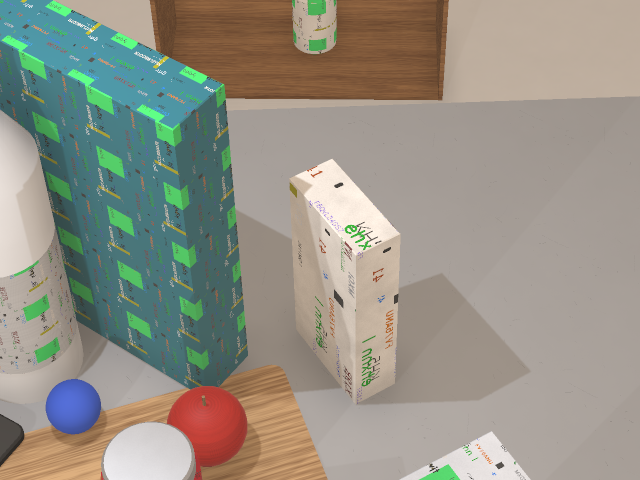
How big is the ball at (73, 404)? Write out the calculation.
Physical size ≈ 4.1 cm
Edges: (73, 379), (73, 433)
Apparent size = 433 - 379 = 54 px
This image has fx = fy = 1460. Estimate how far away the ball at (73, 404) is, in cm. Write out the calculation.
Distance from the camera = focal length × physical size / apparent size = 1460 × 4.1 / 54 = 110.9 cm
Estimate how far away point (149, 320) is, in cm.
113.7
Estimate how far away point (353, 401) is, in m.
1.161
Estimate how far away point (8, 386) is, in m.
1.150
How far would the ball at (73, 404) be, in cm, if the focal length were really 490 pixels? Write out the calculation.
Distance from the camera = focal length × physical size / apparent size = 490 × 4.1 / 54 = 37.2 cm
